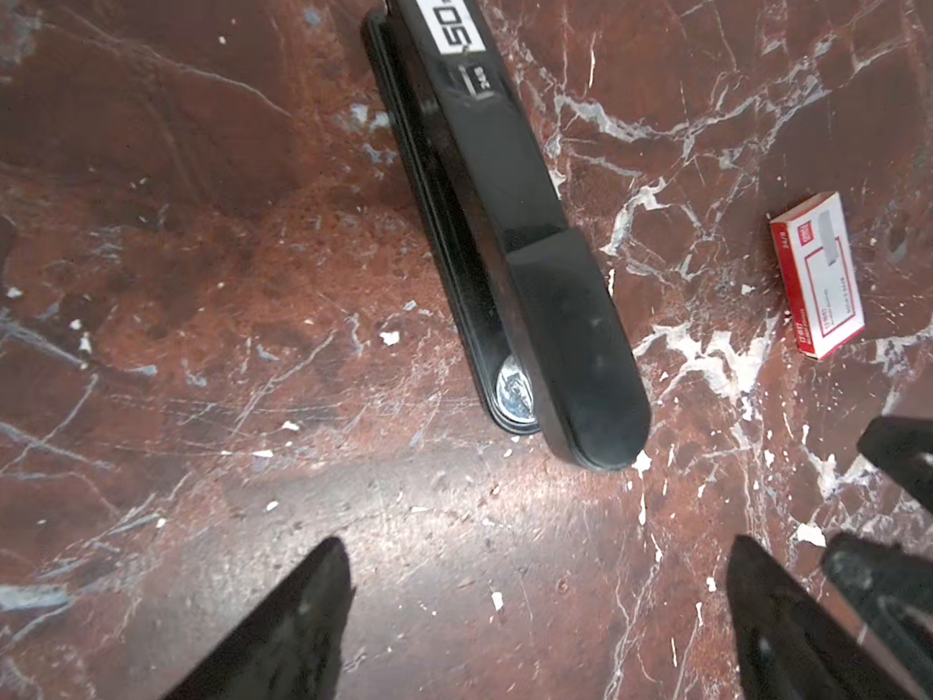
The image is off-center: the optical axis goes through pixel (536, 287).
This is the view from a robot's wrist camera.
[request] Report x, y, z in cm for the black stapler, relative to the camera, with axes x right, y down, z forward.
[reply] (0.5, 2.1, 13.0)
